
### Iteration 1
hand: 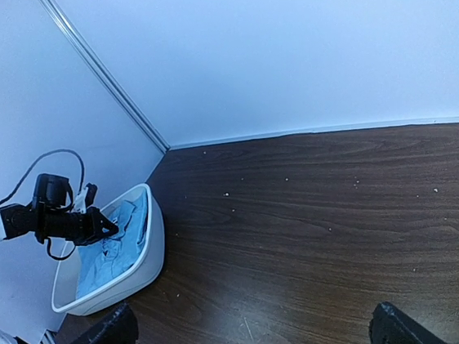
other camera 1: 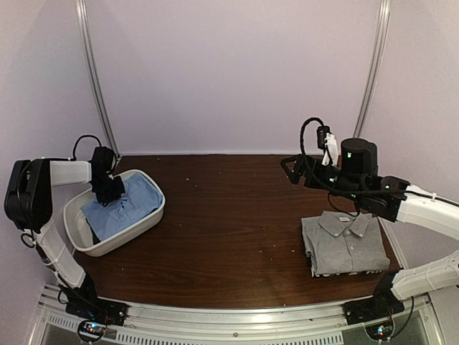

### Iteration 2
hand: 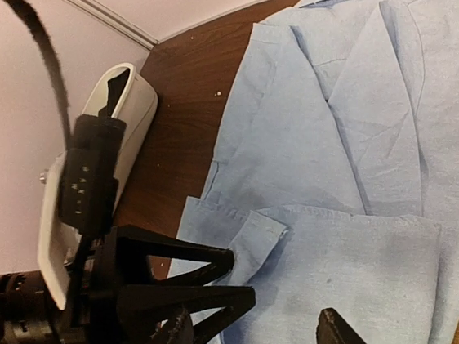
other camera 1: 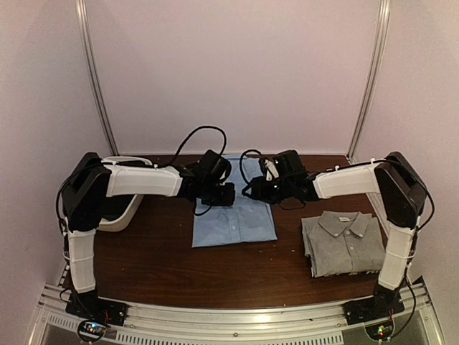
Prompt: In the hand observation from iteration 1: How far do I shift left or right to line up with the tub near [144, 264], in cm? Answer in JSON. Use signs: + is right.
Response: {"right_cm": -20.0}

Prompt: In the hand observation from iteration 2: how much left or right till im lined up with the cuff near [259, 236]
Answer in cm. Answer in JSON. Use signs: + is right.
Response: {"right_cm": 0.5}

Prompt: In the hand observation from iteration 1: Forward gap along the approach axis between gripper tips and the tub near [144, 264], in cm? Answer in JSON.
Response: {"result_cm": 30.5}

